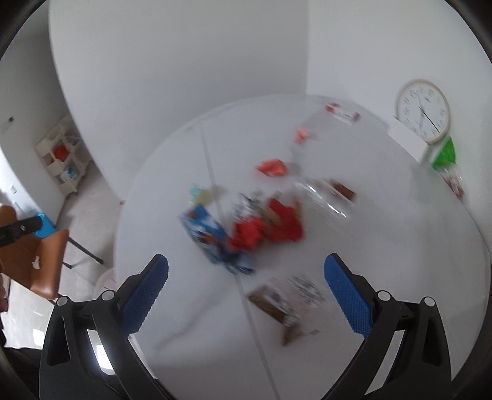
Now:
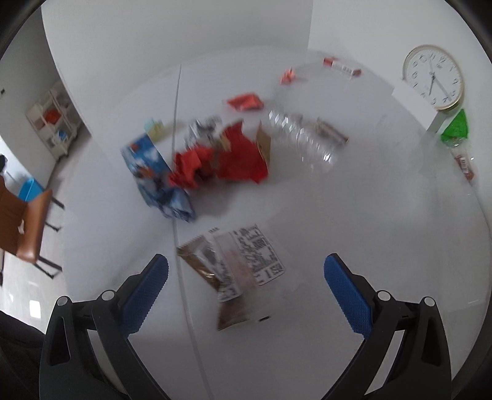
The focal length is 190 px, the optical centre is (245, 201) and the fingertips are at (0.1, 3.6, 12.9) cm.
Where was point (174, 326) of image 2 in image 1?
[247, 349]
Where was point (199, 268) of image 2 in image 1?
[264, 306]
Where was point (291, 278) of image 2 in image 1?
[329, 304]
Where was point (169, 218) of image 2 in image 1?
[233, 273]
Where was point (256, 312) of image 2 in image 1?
[309, 329]
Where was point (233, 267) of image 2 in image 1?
[293, 302]
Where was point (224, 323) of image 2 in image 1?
[288, 340]
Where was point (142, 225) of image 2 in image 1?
[208, 279]
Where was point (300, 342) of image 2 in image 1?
[337, 346]
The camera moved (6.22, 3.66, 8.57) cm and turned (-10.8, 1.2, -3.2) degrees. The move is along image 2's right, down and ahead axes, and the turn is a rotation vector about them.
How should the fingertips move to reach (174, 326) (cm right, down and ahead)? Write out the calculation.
Same point in image 1: (247, 349)
Lens distortion: too large to triangulate
Estimated depth: about 15.7 cm
Right of the camera: about -7.4 cm
Down from the camera: about 13.0 cm
From the fingertips = (right, down, depth) - fingertips = (-7.4, 13.0, 15.7) - (0.1, 3.6, 12.9) = (-7.5, 9.4, 2.8) cm
Between the fingers? no
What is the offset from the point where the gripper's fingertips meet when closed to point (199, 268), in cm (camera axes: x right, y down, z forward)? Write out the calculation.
Same point in image 1: (264, 306)
Lens distortion: too large to triangulate
Estimated depth: about 18.3 cm
Right of the camera: about -4.7 cm
Down from the camera: about 6.8 cm
From the fingertips = (right, down, depth) - fingertips = (-4.7, 6.8, 18.3) - (0.1, 3.6, 12.9) = (-4.8, 3.2, 5.4) cm
Between the fingers? no
